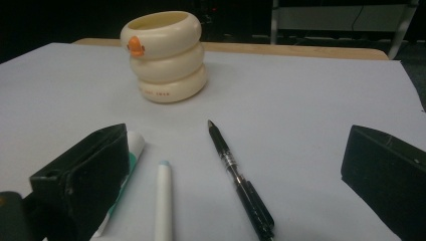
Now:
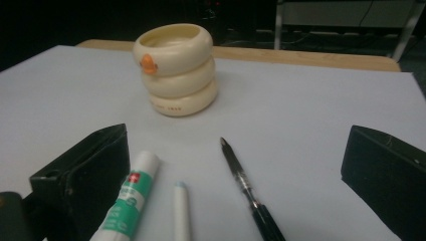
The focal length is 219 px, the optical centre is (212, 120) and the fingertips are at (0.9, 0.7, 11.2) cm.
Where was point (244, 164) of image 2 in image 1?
[231, 145]
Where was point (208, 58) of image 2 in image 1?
[197, 44]
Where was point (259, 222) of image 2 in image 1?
[243, 197]
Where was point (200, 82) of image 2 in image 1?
[188, 67]
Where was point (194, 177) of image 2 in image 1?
[179, 158]
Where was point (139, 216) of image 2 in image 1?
[120, 194]
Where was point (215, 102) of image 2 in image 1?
[204, 90]
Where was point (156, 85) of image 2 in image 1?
[144, 69]
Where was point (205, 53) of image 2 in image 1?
[193, 38]
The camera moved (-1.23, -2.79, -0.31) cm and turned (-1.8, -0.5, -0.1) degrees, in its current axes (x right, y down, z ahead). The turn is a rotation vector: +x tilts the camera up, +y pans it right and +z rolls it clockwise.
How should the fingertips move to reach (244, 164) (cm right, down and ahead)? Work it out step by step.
Same point in image 1: (231, 145)
Lens distortion: small
Corrected for the turn = (231, 145) rotated by (1.8, 0.5, 0.1) degrees = (233, 138)
Disparity in y = 138 - 164 = -26 px
Pixels from centre = 138 - 120 = 18 px
Depth = (focal length · move down - pixels from centre · move ahead) / disparity = (219 · (-2.79) - 18 · (-0.31)) / (-26) = (-611.01 - (-5.58)) / (-26) = -605.43 / (-26) = 23.3 cm
Right of the camera = (x - centre x) · depth / focal length = (244 - 212) · 23.3 / 219 = 3.4 cm
Down from the camera = (y - centre y) · depth / focal length = (164 - 120) · 23.3 / 219 = 4.7 cm
From the fingertips = (right, down, depth) - fingertips = (3.4, 4.7, 23.3) - (0.9, 0.7, 11.2) = (2.5, 4.0, 12.1) cm
If I closed now, would that point be between the fingertips? no
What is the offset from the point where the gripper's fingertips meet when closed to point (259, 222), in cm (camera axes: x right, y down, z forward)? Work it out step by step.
Same point in image 1: (243, 197)
Lens distortion: small
Corrected for the turn = (243, 197) rotated by (1.8, 0.5, 0.1) degrees = (244, 189)
Disparity in y = 189 - 222 = -33 px
Pixels from centre = 189 - 120 = 69 px
Depth = (focal length · move down - pixels from centre · move ahead) / disparity = (219 · (-2.79) - 69 · (-0.31)) / (-33) = (-611.01 - (-21.39)) / (-33) = -589.62 / (-33) = 17.9 cm
Right of the camera = (x - centre x) · depth / focal length = (259 - 212) · 17.9 / 219 = 3.8 cm
Down from the camera = (y - centre y) · depth / focal length = (222 - 120) · 17.9 / 219 = 8.3 cm
From the fingertips = (right, down, depth) - fingertips = (3.8, 8.3, 17.9) - (0.9, 0.7, 11.2) = (2.9, 7.6, 6.7) cm
If I closed now, would that point be between the fingertips? no
